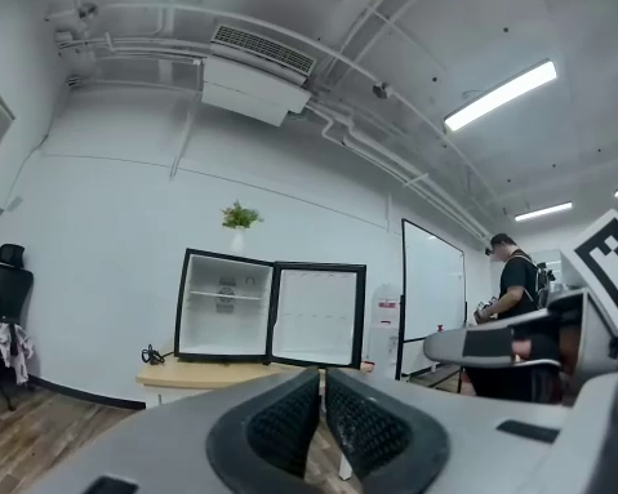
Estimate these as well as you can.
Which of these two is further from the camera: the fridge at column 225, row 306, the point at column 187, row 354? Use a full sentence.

As for the fridge at column 225, row 306 and the point at column 187, row 354, the farther away is the fridge at column 225, row 306.

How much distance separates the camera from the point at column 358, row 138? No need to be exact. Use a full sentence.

Looking through the camera, the point at column 358, row 138 is about 2.0 m away.

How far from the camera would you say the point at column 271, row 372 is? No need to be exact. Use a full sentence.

Seen from the camera, the point at column 271, row 372 lies at a depth of 0.7 m.

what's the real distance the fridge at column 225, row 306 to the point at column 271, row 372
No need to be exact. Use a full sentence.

Taking depth into account, the fridge at column 225, row 306 and the point at column 271, row 372 are 0.5 m apart.

